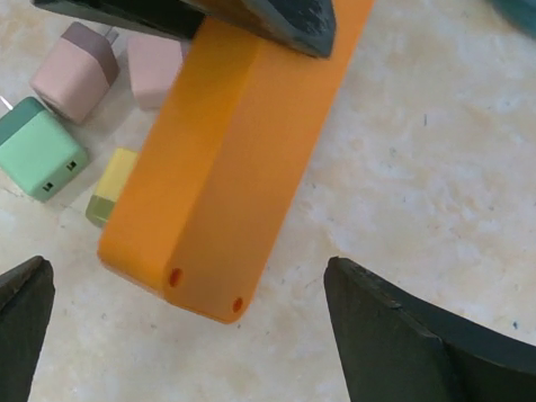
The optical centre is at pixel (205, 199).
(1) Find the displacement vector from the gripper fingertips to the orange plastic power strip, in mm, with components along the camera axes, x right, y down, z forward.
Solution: (3, -19, -12)
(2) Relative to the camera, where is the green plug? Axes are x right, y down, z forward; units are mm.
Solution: (-99, -31, 270)
